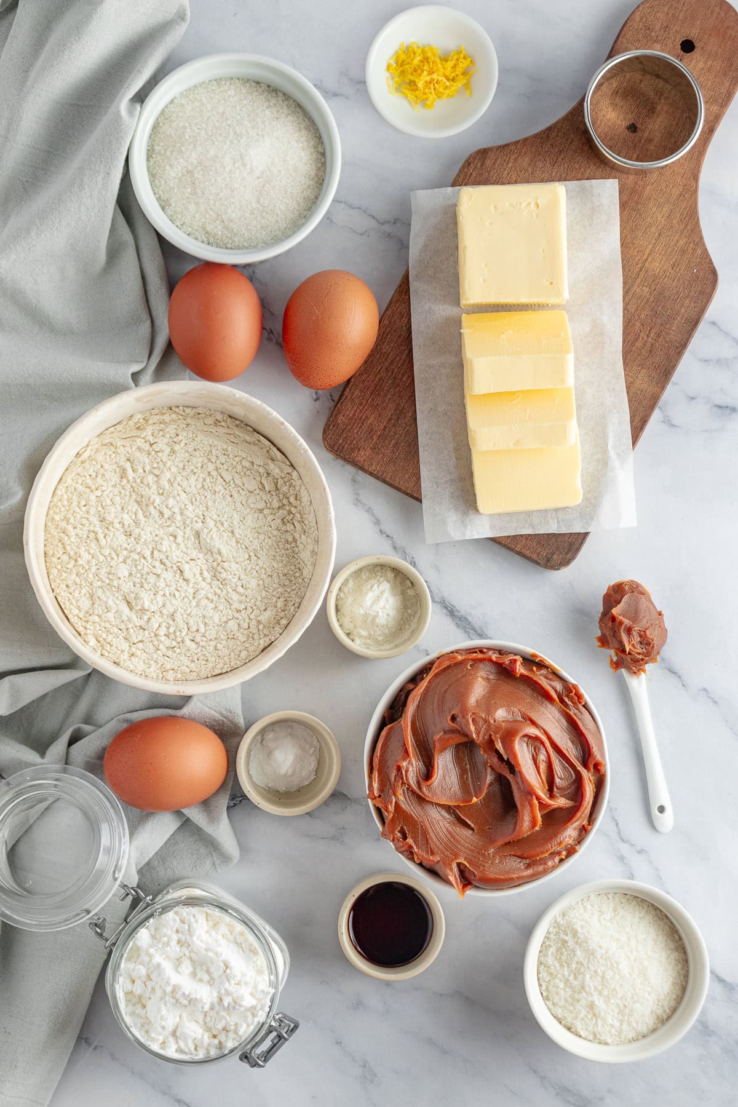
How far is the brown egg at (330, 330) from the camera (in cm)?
73.9
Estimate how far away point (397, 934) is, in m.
0.753
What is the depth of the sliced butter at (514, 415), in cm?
75.7
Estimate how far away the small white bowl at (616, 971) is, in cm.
74.6
